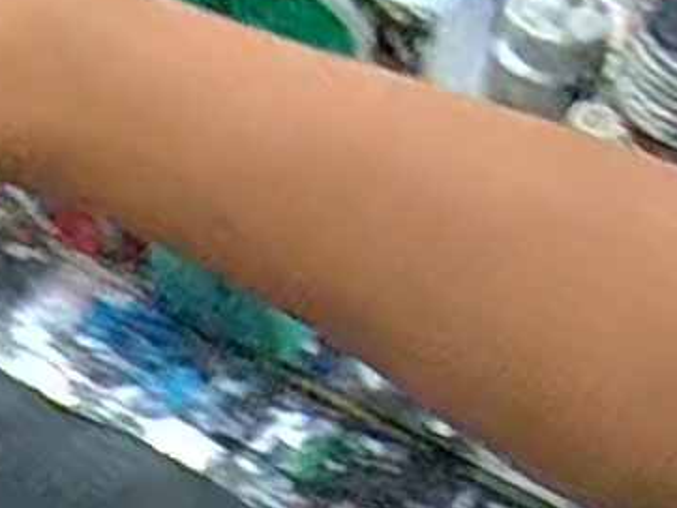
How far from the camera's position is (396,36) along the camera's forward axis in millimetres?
626

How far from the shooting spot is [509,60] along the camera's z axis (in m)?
0.744

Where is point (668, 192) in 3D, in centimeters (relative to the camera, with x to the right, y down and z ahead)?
(8.5, -1.6, 34.8)

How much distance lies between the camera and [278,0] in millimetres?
640

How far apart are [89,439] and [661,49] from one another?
1.168 ft

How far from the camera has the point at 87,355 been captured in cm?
72.3

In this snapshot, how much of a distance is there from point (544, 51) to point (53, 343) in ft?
1.010

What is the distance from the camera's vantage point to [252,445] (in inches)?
27.25

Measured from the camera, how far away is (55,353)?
72.6 cm

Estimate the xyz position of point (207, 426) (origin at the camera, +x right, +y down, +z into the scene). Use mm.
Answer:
(-68, 89, 698)

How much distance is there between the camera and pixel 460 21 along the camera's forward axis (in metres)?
0.629

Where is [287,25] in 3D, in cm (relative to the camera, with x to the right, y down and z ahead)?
(-2.4, -10.7, 64.5)

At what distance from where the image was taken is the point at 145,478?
67.7cm

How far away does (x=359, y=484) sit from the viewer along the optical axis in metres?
0.675
